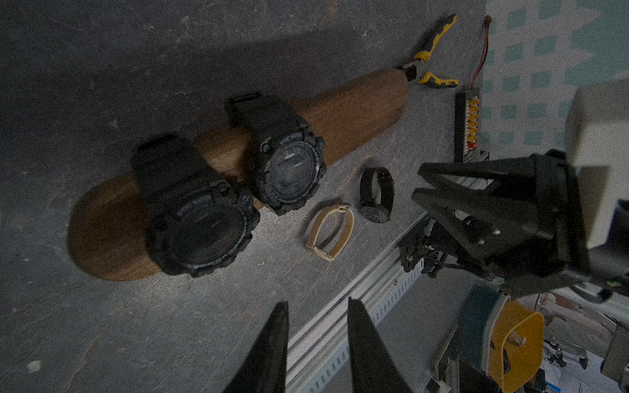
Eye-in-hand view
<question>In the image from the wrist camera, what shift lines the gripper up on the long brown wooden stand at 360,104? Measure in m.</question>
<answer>right by 0.034 and up by 0.066</answer>
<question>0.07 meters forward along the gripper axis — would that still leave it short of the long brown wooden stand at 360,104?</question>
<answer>Yes.</answer>
